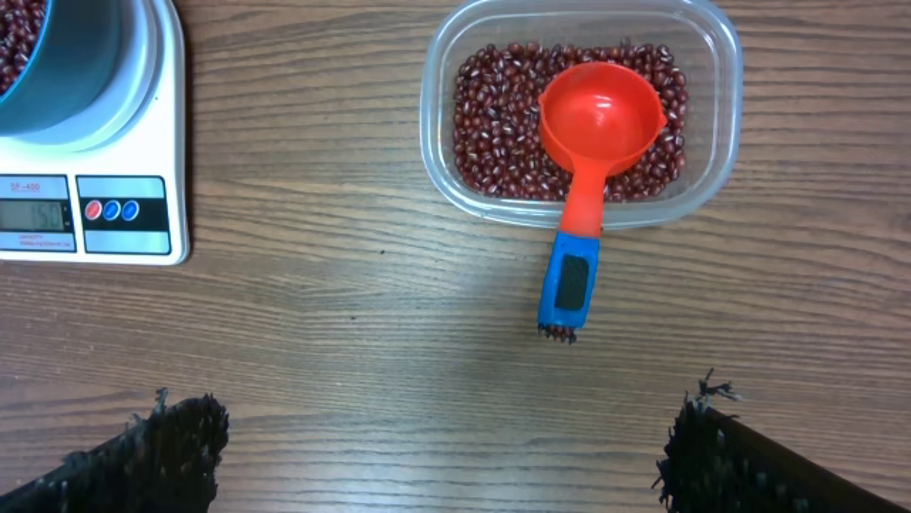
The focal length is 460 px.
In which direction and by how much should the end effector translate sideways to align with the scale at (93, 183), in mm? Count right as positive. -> -251
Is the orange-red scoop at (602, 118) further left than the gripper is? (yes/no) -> no
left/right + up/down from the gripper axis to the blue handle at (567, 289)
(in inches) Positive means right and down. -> 2.1, 1.4
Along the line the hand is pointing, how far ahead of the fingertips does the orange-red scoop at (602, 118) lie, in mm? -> 208
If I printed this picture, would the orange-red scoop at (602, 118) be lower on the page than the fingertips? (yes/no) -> no
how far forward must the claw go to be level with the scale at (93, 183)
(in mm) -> 237
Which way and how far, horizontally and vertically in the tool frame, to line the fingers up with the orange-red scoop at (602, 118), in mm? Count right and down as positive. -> 87, -31
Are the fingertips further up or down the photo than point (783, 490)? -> up
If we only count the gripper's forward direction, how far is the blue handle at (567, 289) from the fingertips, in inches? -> 4.8
